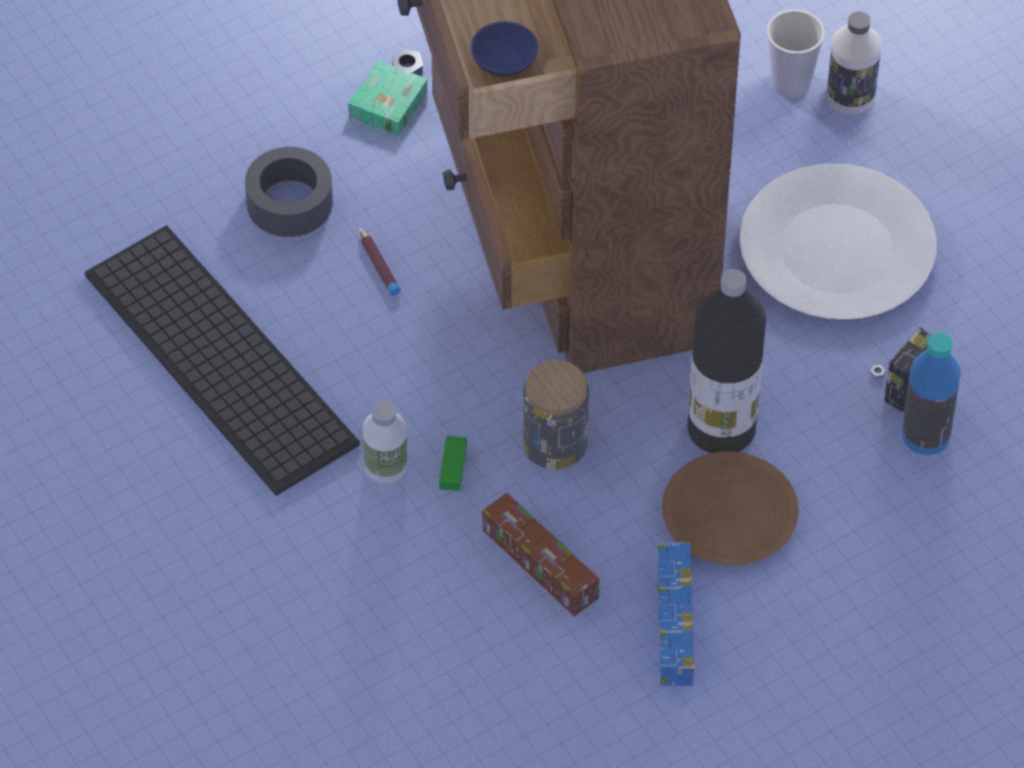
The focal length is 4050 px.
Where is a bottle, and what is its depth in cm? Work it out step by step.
Pixel: (854, 65)
Opposite edges: (830, 59), (878, 65)
Span in the image = √((878 - 830)² + (65 - 59)²) = 48 px
Physical span ≈ 6.4 cm
Distance = focal length × physical span / span in the image = 4050 × 6.4 / 48 = 540.0 cm
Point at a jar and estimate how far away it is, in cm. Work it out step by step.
Pixel: (555, 415)
Opposite edges: (523, 414), (588, 414)
Span in the image = 588 - 523 = 65 px
Physical span ≈ 8.1 cm
Distance = focal length × physical span / span in the image = 4050 × 8.1 / 65 = 504.7 cm
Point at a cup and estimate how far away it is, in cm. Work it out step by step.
Pixel: (793, 51)
Opposite edges: (796, 10), (796, 97)
Span in the image = 97 - 10 = 87 px
Physical span ≈ 11.8 cm
Distance = focal length × physical span / span in the image = 4050 × 11.8 / 87 = 549.3 cm
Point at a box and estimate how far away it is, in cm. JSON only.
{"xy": [675, 614], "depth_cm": 494.0}
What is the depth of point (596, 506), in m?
5.084
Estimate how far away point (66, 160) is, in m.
5.406
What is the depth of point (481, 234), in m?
5.131
